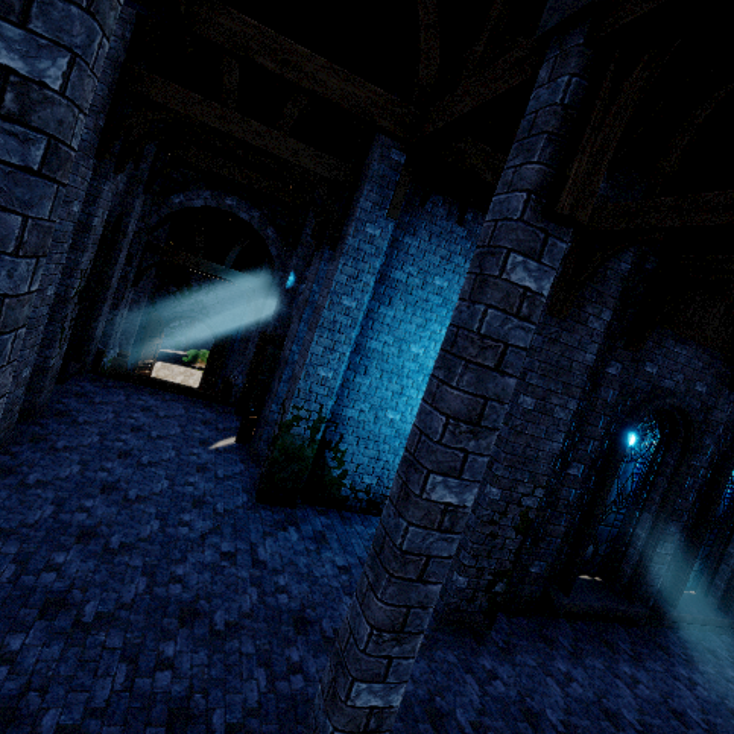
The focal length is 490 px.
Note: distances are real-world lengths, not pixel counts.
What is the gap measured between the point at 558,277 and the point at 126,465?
28.5 feet

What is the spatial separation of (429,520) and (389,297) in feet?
23.4

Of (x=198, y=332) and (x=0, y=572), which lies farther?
(x=198, y=332)

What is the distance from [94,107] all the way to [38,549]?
6579 millimetres

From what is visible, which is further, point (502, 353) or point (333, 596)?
point (333, 596)

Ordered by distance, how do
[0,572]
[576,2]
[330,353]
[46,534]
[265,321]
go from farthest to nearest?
[265,321] > [330,353] > [46,534] > [0,572] > [576,2]

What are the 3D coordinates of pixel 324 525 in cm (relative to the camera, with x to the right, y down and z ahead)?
(-82, 318, 1012)

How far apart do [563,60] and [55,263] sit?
8.37 meters

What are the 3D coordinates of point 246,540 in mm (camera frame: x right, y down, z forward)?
(-2030, 2964, 8704)

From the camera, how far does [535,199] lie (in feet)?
10.4

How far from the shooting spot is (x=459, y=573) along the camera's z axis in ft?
26.0

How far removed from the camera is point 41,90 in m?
2.35

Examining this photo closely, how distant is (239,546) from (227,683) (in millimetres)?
2824

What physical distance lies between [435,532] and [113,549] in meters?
5.79

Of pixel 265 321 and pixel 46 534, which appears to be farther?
pixel 265 321

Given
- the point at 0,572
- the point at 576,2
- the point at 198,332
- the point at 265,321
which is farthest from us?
the point at 198,332

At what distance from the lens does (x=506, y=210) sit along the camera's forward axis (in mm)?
3297

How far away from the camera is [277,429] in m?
10.2

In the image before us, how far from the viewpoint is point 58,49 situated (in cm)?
233

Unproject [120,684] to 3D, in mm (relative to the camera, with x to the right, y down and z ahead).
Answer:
(-2502, 3249, 5357)

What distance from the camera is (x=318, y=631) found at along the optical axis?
7.02 metres

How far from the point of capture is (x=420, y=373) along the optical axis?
35.3 ft

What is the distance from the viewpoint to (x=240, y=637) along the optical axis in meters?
6.48
